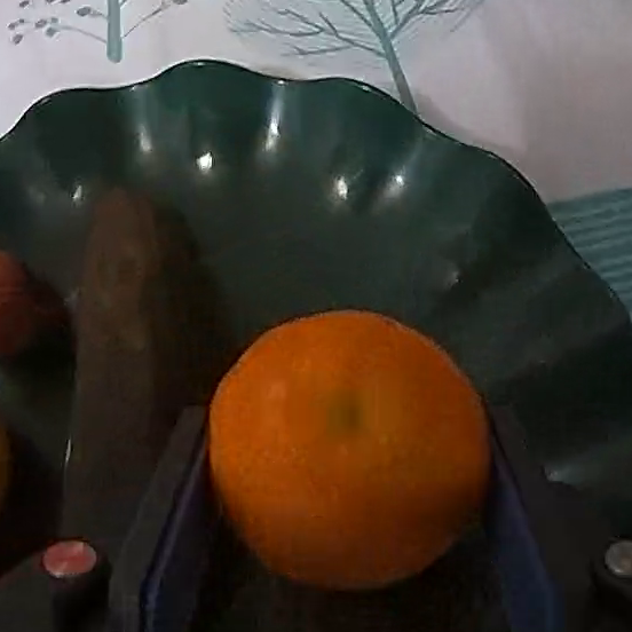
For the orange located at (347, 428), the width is 42 mm.
